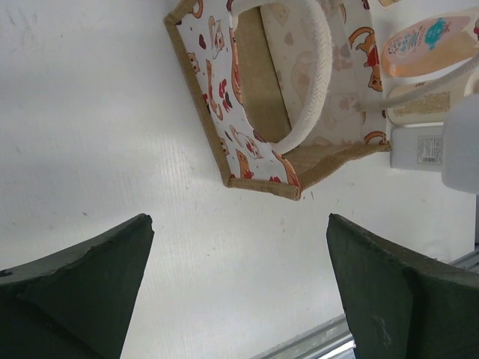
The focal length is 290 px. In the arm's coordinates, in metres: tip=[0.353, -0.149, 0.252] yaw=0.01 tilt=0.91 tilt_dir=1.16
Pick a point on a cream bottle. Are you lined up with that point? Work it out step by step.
Cream bottle: pixel (443, 40)
Spot straight below the gripper: (154, 184)
Error right in the picture ≈ 0.382 m
Error up in the picture ≈ 0.199 m
Picture right, in the arm's axes = (cos(yaw), sin(yaw)) = (cos(0.01), sin(0.01)) = (1.000, 0.010)
Picture up, in the arm's axes = (-sin(yaw), cos(yaw)) = (-0.010, 1.000)
Move = error right * picture right + error up * picture up = 0.382 * (1.000, 0.010) + 0.199 * (-0.010, 1.000) = (0.380, 0.203) m
New position = tip + move = (0.353, -0.149) + (0.380, 0.203) = (0.733, 0.054) m
Distance to move = sqrt(0.380^2 + 0.203^2) = 0.431 m
Lined up (within 0.02 m)? 0.431 >= 0.02, so no
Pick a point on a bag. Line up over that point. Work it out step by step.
Bag: pixel (287, 121)
Spot straight below the gripper: (154, 184)
Error right in the picture ≈ 0.187 m
Error up in the picture ≈ 0.085 m
Picture right, in the arm's axes = (cos(yaw), sin(yaw)) = (cos(0.01), sin(0.01)) = (1.000, 0.010)
Picture up, in the arm's axes = (-sin(yaw), cos(yaw)) = (-0.010, 1.000)
Move = error right * picture right + error up * picture up = 0.187 * (1.000, 0.010) + 0.085 * (-0.010, 1.000) = (0.186, 0.087) m
New position = tip + move = (0.353, -0.149) + (0.186, 0.087) = (0.539, -0.062) m
Distance to move = sqrt(0.186^2 + 0.087^2) = 0.205 m
Lined up before moving (within 0.02 m)? 0.205 >= 0.02, so no
